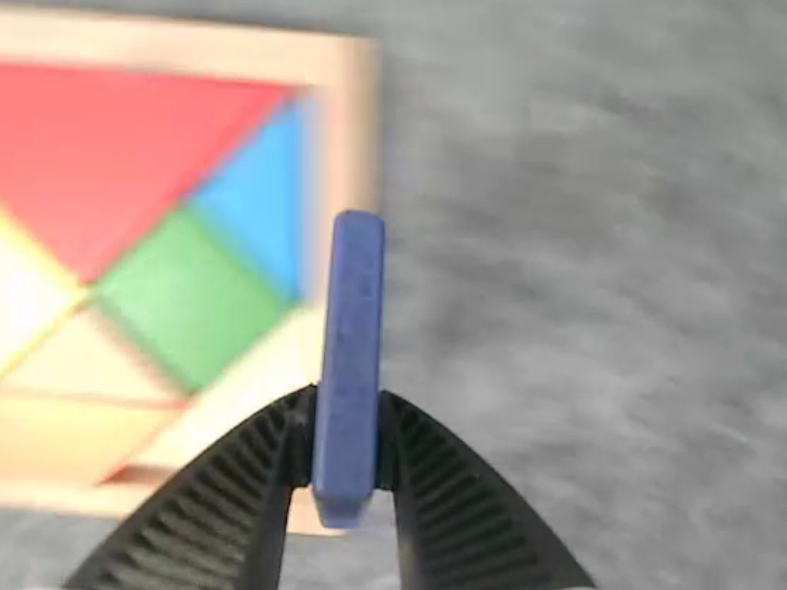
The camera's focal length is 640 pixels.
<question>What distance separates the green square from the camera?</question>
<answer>Roughly 147 millimetres.</answer>
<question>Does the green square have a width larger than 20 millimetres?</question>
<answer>Yes.</answer>
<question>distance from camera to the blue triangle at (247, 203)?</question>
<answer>Roughly 141 millimetres.</answer>
